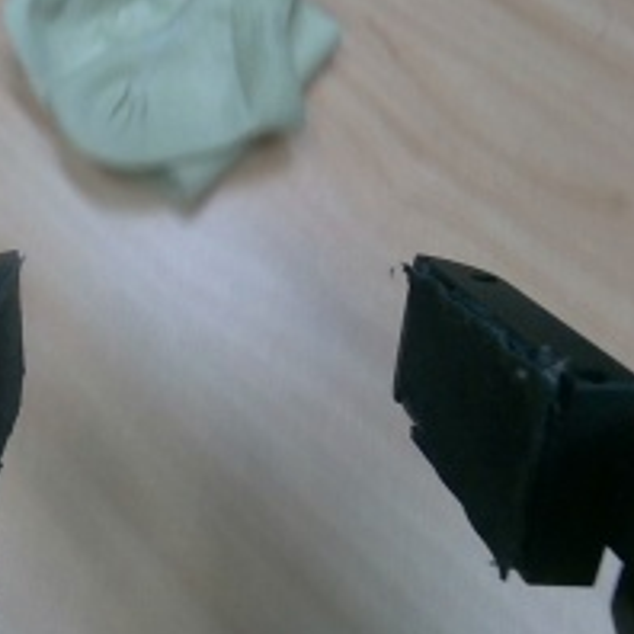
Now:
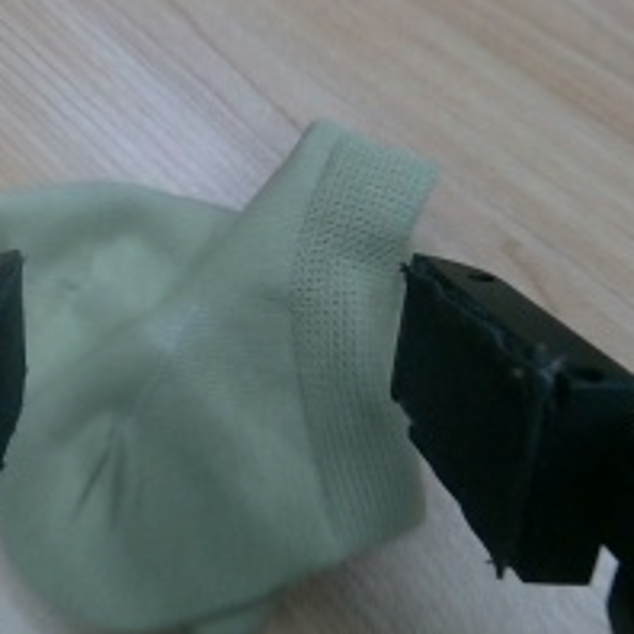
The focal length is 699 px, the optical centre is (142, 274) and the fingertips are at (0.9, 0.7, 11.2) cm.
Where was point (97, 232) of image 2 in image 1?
out of view
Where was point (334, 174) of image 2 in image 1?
out of view
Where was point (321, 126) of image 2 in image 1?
out of view
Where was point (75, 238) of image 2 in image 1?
out of view
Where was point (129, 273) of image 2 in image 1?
[141, 20]
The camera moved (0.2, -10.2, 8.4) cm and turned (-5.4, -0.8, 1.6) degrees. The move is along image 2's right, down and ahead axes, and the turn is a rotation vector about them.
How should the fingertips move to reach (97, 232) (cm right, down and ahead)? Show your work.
Match in image 1: out of view, so can't triangulate
Depth by eye ≈ 13.1 cm
Right of the camera = (x − centre x) × depth / focal length = (97 − 142) × 13.1 / 699 = -0.8 cm
Down from the camera = (y − centre y) × depth / focal length = (232 − 274) × 13.1 / 699 = -0.8 cm
Offset = (right, down, depth) − fingertips = (-0.8, -0.8, 13.1) − (0.9, 0.7, 11.2) = (-1.7, -1.5, 1.9) cm
Between the fingers? no
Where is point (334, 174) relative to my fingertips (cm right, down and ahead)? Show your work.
Match in image 1: out of view, so can't triangulate
Depth by eye ≈ 12.0 cm
Right of the camera = (x − centre x) × depth / focal length = (334 − 142) × 12.0 / 699 = 3.3 cm
Down from the camera = (y − centre y) × depth / focal length = (174 − 274) × 12.0 / 699 = -1.7 cm
Offset = (right, down, depth) − fingertips = (3.3, -1.7, 12.0) − (0.9, 0.7, 11.2) = (2.4, -2.4, 0.8) cm
Between the fingers? no
